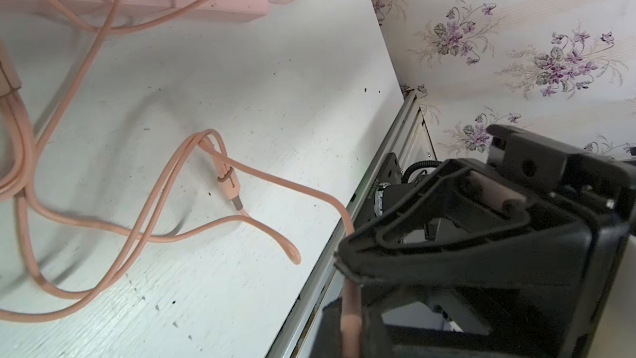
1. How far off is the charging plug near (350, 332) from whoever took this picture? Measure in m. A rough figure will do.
~0.08 m
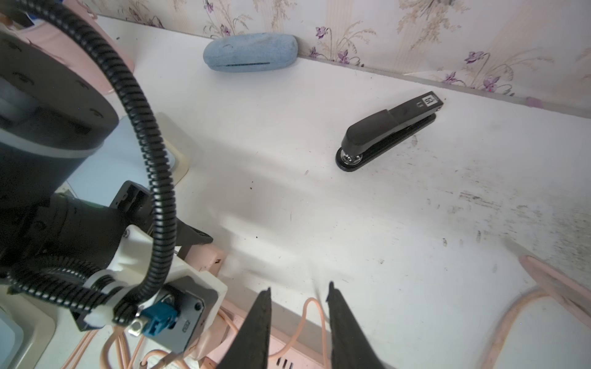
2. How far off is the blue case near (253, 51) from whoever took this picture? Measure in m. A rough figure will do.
~0.33 m
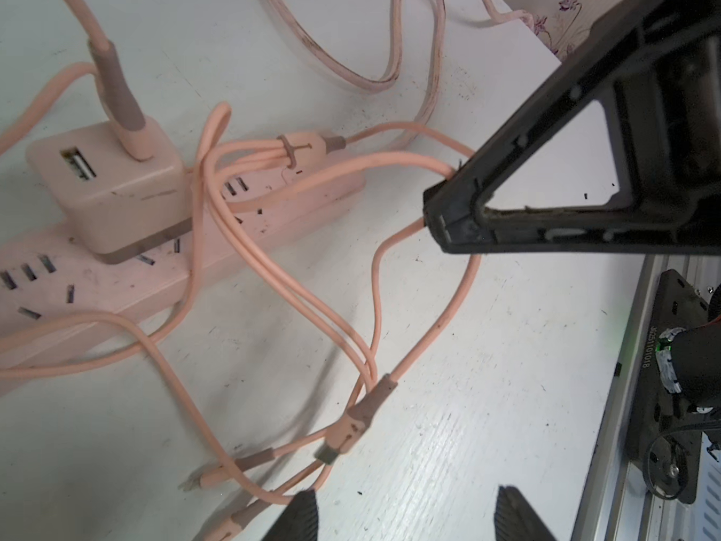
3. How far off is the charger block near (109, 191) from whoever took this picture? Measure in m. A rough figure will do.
~0.12 m
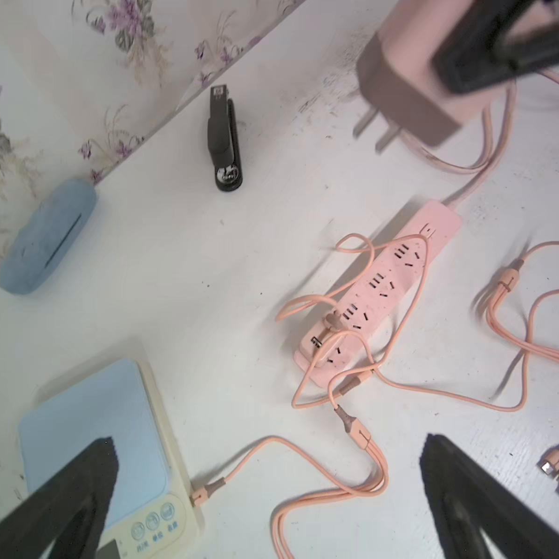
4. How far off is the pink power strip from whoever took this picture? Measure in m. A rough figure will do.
~0.32 m
